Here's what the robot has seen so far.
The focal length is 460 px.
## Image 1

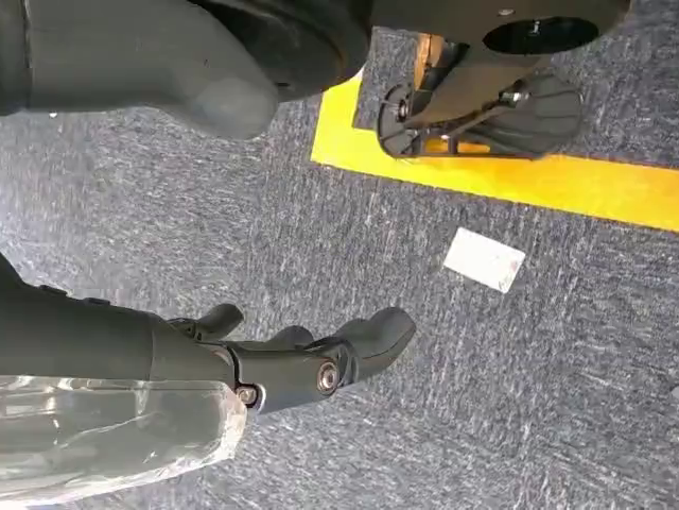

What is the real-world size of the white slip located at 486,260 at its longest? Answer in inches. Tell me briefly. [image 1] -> Along its longest axis, the white slip located at 486,260 measures 3.3 in.
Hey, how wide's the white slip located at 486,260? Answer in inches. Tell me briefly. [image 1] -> The real-world width of the white slip located at 486,260 is close to 2.2 in.
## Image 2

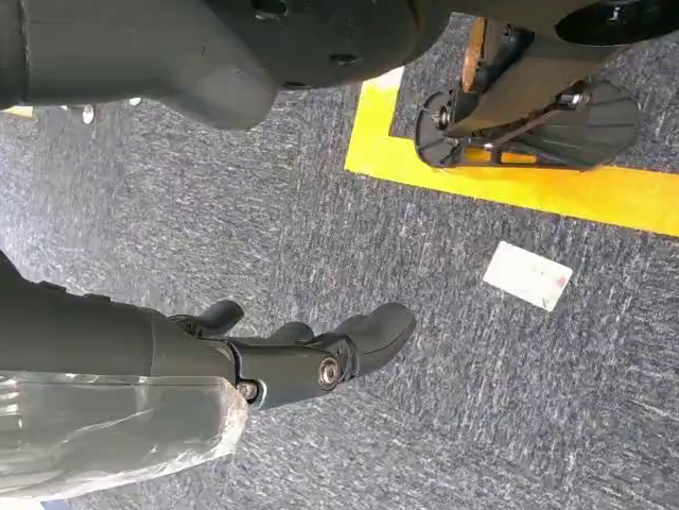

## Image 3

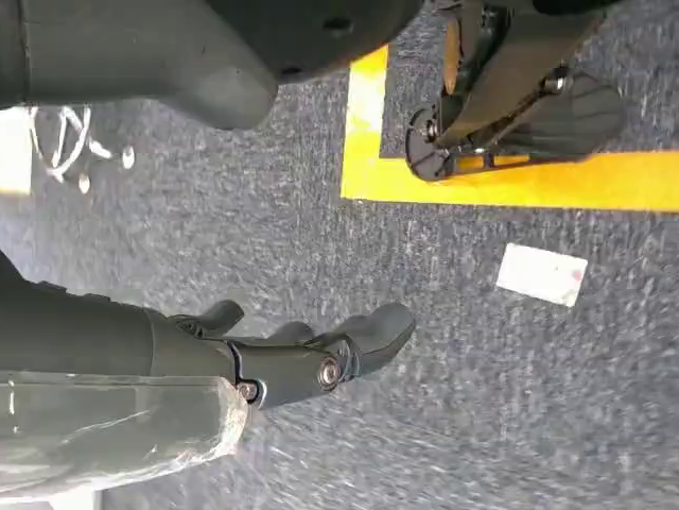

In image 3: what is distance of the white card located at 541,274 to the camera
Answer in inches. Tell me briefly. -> The white card located at 541,274 appears at a camera distance of 20.7 in.
